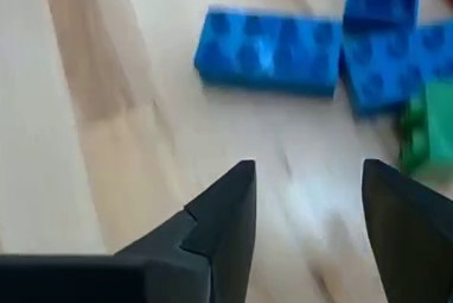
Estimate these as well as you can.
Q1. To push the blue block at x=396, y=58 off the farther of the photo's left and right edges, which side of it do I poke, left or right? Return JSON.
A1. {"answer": "right"}

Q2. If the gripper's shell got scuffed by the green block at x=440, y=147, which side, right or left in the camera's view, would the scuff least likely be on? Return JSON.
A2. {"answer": "left"}

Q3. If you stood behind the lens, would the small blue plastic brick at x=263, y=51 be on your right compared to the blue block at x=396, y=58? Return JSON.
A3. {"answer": "no"}

